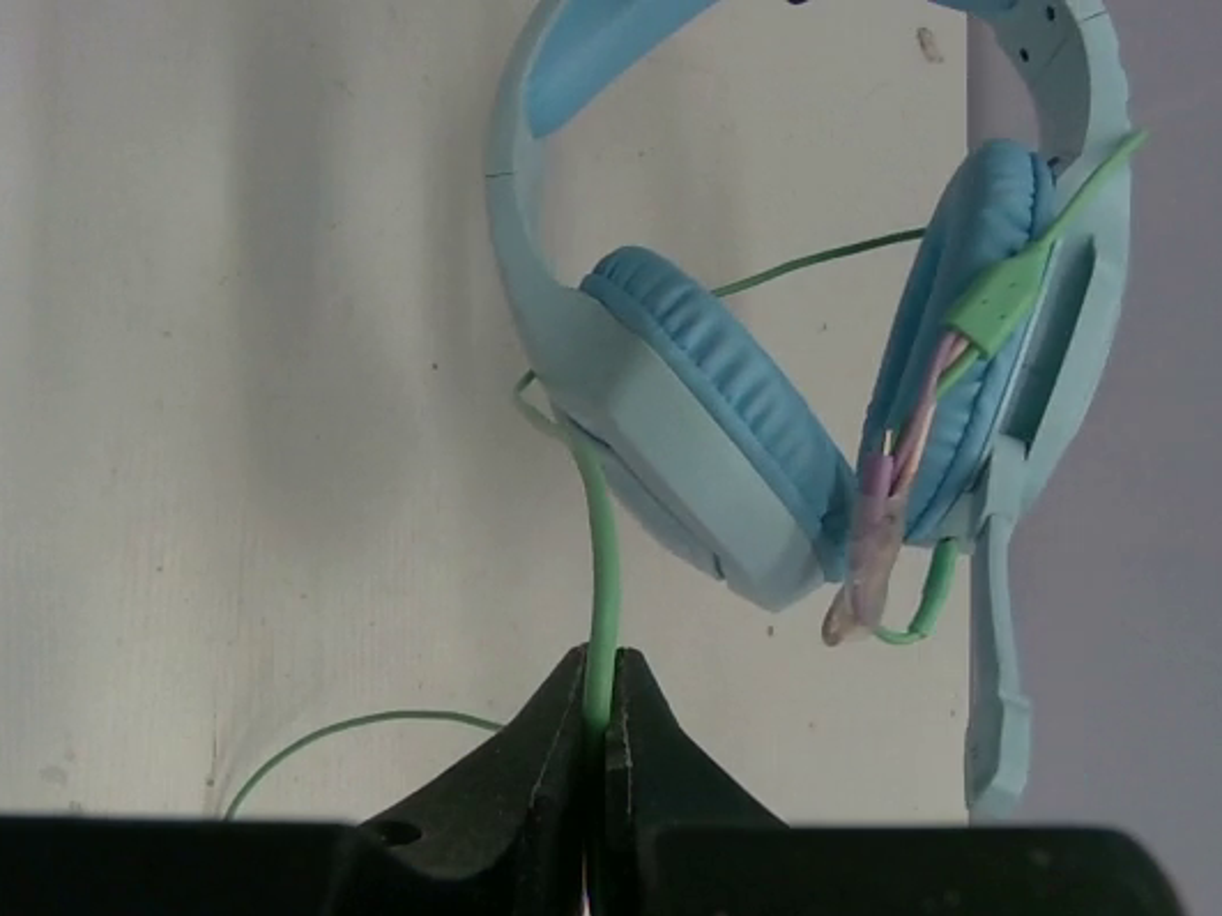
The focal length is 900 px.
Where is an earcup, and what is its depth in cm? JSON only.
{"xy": [638, 286], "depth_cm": 24.4}
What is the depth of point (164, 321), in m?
0.363
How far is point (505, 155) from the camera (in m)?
0.254
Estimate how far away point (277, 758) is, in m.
0.386
